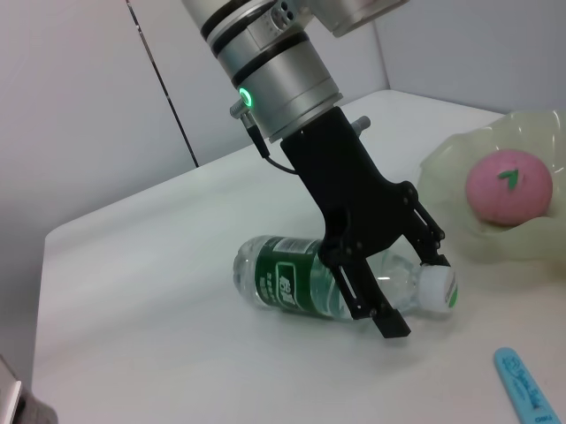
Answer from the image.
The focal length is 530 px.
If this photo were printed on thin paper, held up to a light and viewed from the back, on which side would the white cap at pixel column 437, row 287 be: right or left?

left

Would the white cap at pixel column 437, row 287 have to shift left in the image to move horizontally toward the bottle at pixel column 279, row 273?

yes

